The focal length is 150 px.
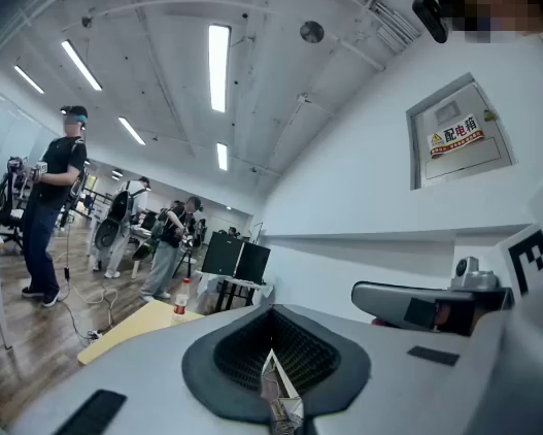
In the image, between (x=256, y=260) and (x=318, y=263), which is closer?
(x=318, y=263)

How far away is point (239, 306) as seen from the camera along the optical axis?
2.56 metres

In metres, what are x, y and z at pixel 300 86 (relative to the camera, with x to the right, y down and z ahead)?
(0.376, -1.721, 1.689)

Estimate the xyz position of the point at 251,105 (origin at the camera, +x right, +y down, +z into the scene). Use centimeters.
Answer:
(-31.3, -182.6, 223.6)

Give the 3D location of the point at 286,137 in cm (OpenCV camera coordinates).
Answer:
(27.3, -141.5, 259.2)

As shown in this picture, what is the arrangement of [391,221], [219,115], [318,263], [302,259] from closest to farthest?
1. [391,221]
2. [318,263]
3. [302,259]
4. [219,115]

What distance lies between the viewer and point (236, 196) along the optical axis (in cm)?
492.5

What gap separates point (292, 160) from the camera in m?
3.15

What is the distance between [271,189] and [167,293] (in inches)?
141.77

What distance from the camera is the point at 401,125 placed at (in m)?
0.70

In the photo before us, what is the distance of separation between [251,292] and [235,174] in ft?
12.70

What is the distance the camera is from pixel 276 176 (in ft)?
13.19

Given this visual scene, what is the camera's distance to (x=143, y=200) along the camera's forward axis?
1913 millimetres

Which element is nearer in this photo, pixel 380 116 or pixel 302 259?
pixel 380 116

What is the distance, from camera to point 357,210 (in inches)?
36.21

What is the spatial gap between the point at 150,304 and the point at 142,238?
6.364 ft

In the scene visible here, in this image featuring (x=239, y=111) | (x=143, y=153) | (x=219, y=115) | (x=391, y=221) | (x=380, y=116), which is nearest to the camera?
(x=391, y=221)

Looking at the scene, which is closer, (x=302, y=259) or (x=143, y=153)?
(x=302, y=259)

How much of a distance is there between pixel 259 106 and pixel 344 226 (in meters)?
2.34

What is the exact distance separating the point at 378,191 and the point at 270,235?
7.085 feet

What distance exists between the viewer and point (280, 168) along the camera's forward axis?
11.738ft

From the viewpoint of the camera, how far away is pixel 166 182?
4340 millimetres

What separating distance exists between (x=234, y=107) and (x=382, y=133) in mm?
2554
